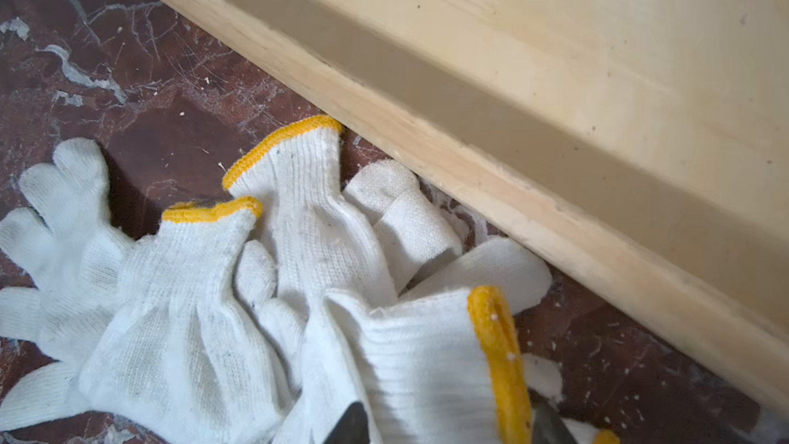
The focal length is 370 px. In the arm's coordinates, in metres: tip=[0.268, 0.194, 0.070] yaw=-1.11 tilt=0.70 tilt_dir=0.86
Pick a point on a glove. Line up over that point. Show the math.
Glove: at (66, 245)
Going straight down, the gripper lands at: (467, 398)
Offset right in the image ~ -0.264 m
Offset up in the image ~ 0.050 m
Image right, in the arm's axes = (cos(yaw), sin(yaw)) = (cos(-1.11), sin(-1.11)) = (0.445, -0.896)
Image up, in the arm's axes = (-sin(yaw), cos(yaw)) = (0.896, 0.445)
Move = offset right * image right + offset up * image up = -0.264 * (0.445, -0.896) + 0.050 * (0.896, 0.445) = (-0.073, 0.259) m
New position = tip + move = (0.268, 0.194) + (-0.073, 0.259) = (0.195, 0.453) m
Distance to move = sqrt((-0.073)**2 + 0.259**2) = 0.269 m
Lined up already (within 0.02 m)? 0.269 >= 0.02, so no
